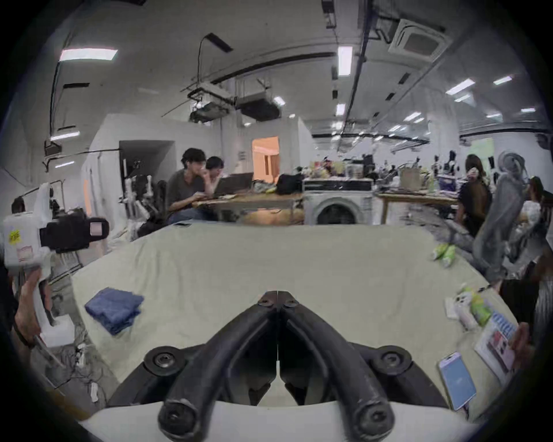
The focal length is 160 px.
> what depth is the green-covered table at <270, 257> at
0.69 m
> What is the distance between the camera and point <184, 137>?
4.35 m
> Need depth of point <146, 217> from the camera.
2.38 m
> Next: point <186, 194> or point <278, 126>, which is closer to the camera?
point <186, 194>
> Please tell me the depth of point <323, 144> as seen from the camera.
7.27 m
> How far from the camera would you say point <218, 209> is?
1.66 m
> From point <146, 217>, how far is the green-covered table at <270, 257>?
2.89 m
